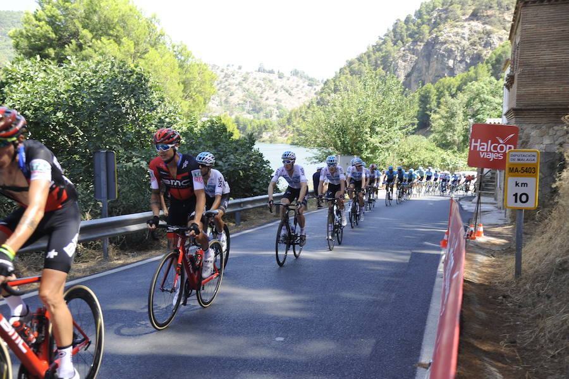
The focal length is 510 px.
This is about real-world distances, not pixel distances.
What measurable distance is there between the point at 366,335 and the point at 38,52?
1404 inches

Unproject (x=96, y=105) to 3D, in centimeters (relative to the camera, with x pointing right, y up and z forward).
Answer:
(-626, 278, 1714)

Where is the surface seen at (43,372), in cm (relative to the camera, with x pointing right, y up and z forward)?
(-157, -119, 334)

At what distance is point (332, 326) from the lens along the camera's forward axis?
5.59 meters

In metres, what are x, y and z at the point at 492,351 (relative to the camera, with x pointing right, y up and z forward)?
(2.10, -1.63, 5.20)

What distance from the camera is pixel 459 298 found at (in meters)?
3.33

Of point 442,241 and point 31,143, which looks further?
point 442,241

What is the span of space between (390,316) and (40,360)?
3.91 m

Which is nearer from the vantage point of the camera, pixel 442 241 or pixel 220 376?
pixel 220 376

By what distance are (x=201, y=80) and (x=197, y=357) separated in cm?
4055

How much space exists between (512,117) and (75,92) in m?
15.3

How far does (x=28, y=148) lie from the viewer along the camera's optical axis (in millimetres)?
3383

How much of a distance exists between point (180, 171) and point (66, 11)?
3412cm

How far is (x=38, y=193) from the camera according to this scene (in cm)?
326

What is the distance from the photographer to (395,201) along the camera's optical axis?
29031mm

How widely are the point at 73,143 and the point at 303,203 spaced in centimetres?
1271

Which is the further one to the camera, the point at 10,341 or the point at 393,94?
the point at 393,94

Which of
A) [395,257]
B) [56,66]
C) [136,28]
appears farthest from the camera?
[136,28]

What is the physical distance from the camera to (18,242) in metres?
3.07

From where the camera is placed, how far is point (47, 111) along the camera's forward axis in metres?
18.2

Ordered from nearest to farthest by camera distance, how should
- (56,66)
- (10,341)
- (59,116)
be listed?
(10,341) < (59,116) < (56,66)

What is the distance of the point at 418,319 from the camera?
233 inches

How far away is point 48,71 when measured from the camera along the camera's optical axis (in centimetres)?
2120
